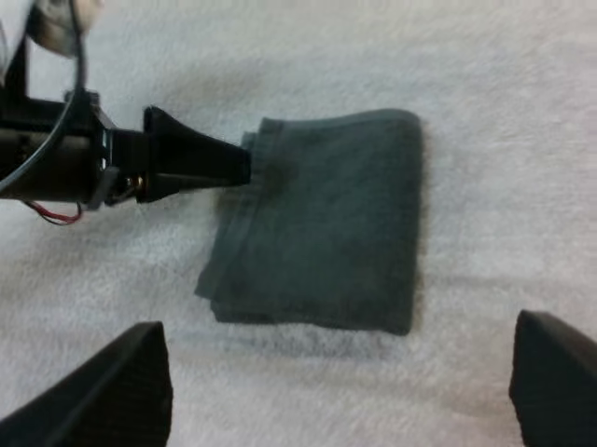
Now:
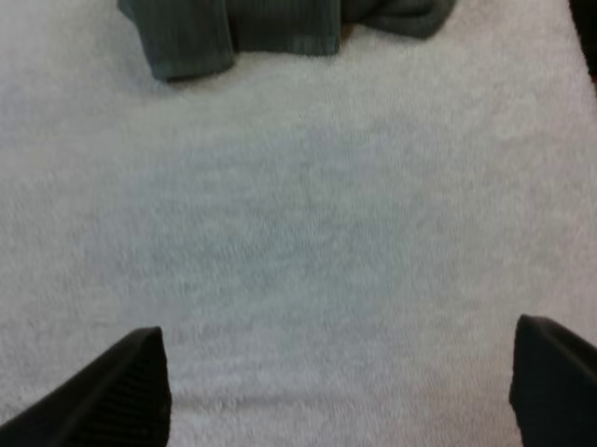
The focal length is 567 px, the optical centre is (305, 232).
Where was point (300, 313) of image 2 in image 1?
[522, 199]
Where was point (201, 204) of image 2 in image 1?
[409, 80]
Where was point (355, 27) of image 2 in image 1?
out of view
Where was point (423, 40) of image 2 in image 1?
out of view
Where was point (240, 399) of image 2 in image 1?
[451, 280]
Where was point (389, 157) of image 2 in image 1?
out of view
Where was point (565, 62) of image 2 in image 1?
out of view
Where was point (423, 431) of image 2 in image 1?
out of view
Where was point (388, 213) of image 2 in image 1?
out of view
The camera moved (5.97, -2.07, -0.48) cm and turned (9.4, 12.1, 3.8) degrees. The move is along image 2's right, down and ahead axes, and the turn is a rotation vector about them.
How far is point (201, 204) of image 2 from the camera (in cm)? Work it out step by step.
Same point in image 1: (409, 80)
Lens distortion: small
Corrected for the turn = (409, 80) rotated by (-9.4, -12.1, -3.8) degrees = (280, 176)
Disparity in x = 280 - 201 = 79 px
Pixels from centre = 280 - 305 = -25 px
Depth = (focal length · move right - pixels from centre · move ahead) / disparity = (567 · 5.97 - (-25) · (-0.48)) / 79 = (3384.99 - 12) / 79 = 3372.99 / 79 = 42.7 cm
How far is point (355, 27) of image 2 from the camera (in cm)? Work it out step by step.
Same point in image 1: out of view, so can't triangulate
Depth ≈ 46.1 cm
